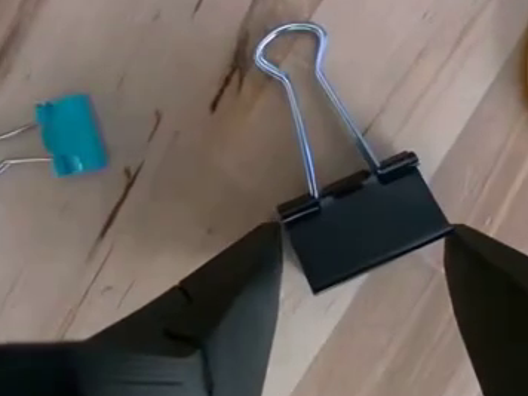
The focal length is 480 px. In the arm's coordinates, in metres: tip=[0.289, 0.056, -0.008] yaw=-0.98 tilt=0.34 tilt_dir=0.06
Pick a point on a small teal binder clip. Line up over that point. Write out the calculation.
Small teal binder clip: pixel (48, 147)
Going straight down, the gripper lands at: (369, 241)
Offset right in the image ≈ -0.068 m
Offset up in the image ≈ 0.022 m
Image right, in the arm's axes = (cos(yaw), sin(yaw)) = (cos(-0.98), sin(-0.98)) = (0.557, -0.830)
Image up, in the arm's axes = (-sin(yaw), cos(yaw)) = (0.830, 0.557)
Move = offset right × image right + offset up × image up = -0.068 × (0.557, -0.830) + 0.022 × (0.830, 0.557) = (-0.020, 0.069) m
New position = tip + move = (0.289, 0.056) + (-0.020, 0.069) = (0.269, 0.125) m
Distance to move = √((-0.020)² + 0.069²) = 0.072 m
Lined up before the move (within 0.02 m)? 0.072 ≥ 0.02, so no
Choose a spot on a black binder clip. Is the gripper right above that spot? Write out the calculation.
Black binder clip: pixel (368, 233)
Going straight down, the gripper lands at: (369, 241)
Offset right in the image ≈ -0.001 m
Offset up in the image ≈ 0.003 m
Image right, in the arm's axes = (cos(yaw), sin(yaw)) = (cos(-0.98), sin(-0.98)) = (0.557, -0.830)
Image up, in the arm's axes = (-sin(yaw), cos(yaw)) = (0.830, 0.557)
Move = offset right × image right + offset up × image up = -0.001 × (0.557, -0.830) + 0.003 × (0.830, 0.557) = (0.002, 0.003) m
New position = tip + move = (0.289, 0.056) + (0.002, 0.003) = (0.291, 0.059) m
Distance to move = √(0.002² + 0.003²) = 0.004 m
Lined up (within 0.02 m)? 0.004 < 0.02, so yes
